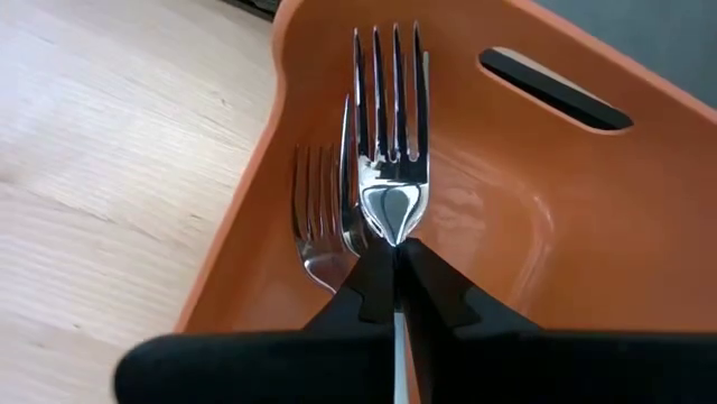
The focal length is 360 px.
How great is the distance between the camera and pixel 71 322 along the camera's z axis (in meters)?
0.143

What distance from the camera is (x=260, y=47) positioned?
0.483 feet

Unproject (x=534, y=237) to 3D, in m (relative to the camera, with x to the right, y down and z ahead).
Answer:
(0.080, 0.015, 0.161)

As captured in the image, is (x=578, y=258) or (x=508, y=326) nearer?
(x=508, y=326)

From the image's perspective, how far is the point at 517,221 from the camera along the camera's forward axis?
160 mm

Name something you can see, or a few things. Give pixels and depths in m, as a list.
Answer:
- silver-headed fork [392,168]: 0.111 m

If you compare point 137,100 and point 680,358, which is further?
point 137,100

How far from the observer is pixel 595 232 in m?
0.144

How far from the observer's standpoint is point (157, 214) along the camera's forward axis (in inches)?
5.72

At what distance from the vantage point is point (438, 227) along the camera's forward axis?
0.157 metres

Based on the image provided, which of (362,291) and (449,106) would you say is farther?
(449,106)

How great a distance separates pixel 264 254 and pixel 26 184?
9.5 cm

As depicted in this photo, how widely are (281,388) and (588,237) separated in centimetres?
15.1

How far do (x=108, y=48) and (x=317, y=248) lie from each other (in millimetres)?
113

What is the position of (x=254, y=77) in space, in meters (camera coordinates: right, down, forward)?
(-0.041, -0.051, 0.147)

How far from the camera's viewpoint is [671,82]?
16.9 centimetres

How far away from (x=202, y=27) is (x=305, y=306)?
12.1 cm

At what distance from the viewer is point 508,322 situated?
0.061m
